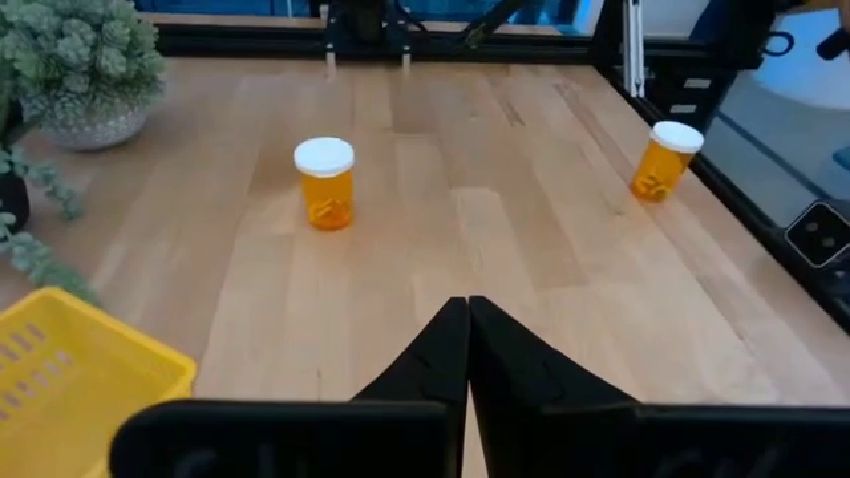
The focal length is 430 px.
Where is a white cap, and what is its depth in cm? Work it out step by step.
Position in the image: (323, 153)
Endpoints: (294, 157), (353, 157)
Size in the image = 353 - 294 = 59 px
Actual size ≈ 4.5 cm
Depth = focal length × actual size / size in the image = 430 × 4.5 / 59 = 32.8 cm
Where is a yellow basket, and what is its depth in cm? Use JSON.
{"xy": [86, 371], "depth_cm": 25.5}
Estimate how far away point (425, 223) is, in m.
0.379
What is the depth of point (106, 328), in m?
0.221
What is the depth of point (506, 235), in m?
0.377
